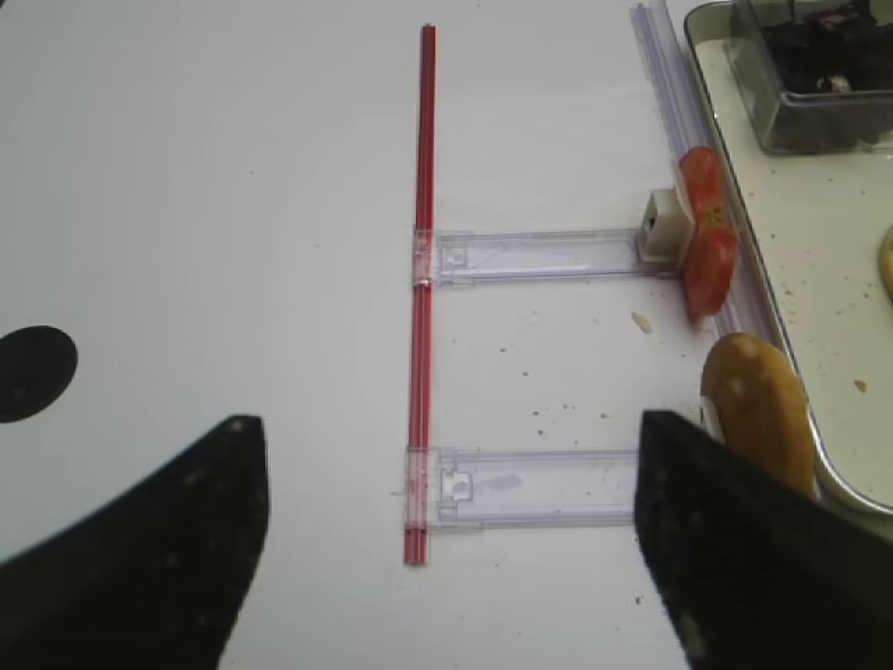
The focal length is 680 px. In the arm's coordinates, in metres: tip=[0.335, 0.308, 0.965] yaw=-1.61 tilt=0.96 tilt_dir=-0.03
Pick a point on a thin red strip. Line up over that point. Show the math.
Thin red strip: pixel (420, 377)
Where the gripper would land: (458, 636)
Offset right in the picture ≈ -0.017 m
Offset up in the picture ≈ 0.125 m
Picture right, in the arm's axes = (cos(yaw), sin(yaw)) = (cos(-1.61), sin(-1.61)) = (-0.039, -0.999)
Picture up, in the arm's axes = (-sin(yaw), cos(yaw)) = (0.999, -0.039)
Move = offset right × picture right + offset up × picture up = -0.017 × (-0.039, -0.999) + 0.125 × (0.999, -0.039) = (0.126, 0.012) m
Target = tip + move = (0.335, 0.308) + (0.126, 0.012) = (0.461, 0.320) m
Distance to move = √(0.126² + 0.012²) = 0.127 m
Lined up before moving (within 0.02 m)? 0.127 ≥ 0.02, so no
